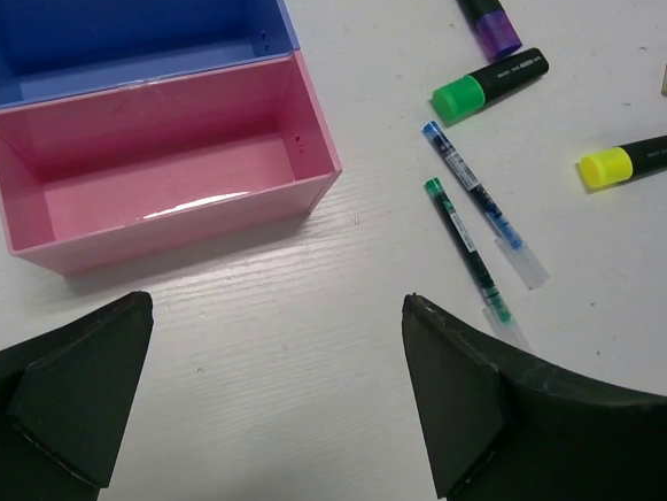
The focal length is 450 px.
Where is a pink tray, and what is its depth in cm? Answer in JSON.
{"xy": [172, 220], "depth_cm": 23.3}
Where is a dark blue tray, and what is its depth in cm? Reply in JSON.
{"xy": [1, 89], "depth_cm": 25.6}
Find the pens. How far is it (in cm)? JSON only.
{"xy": [473, 192], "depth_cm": 32.6}
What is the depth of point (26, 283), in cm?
27.2
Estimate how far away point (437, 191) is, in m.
0.320
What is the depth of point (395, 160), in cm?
32.8
